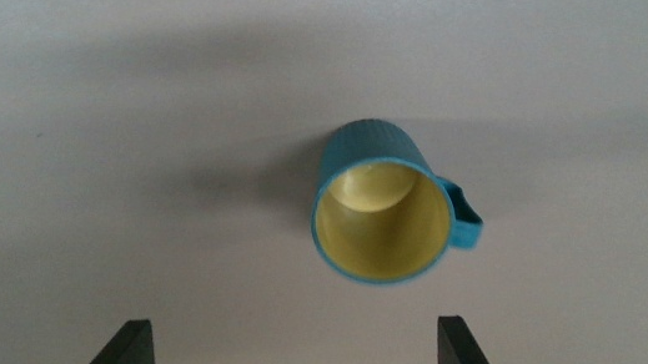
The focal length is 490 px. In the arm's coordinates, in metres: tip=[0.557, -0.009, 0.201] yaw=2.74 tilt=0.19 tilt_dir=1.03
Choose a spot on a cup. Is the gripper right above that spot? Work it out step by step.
Cup: pixel (380, 218)
Where the gripper would land: (319, 146)
Error right in the picture ≈ 0.045 m
Error up in the picture ≈ -0.056 m
Picture right, in the arm's axes = (cos(yaw), sin(yaw)) = (cos(2.74), sin(2.74)) = (-0.920, 0.391)
Picture up, in the arm's axes = (-sin(yaw), cos(yaw)) = (-0.391, -0.920)
Move = error right * picture right + error up * picture up = 0.045 * (-0.920, 0.391) + (-0.056) * (-0.391, -0.920) = (-0.020, 0.069) m
New position = tip + move = (0.557, -0.009) + (-0.020, 0.069) = (0.537, 0.060) m
Distance to move = sqrt((-0.020)^2 + 0.069^2) = 0.072 m
Lined up (within 0.02 m)? 0.072 >= 0.02, so no
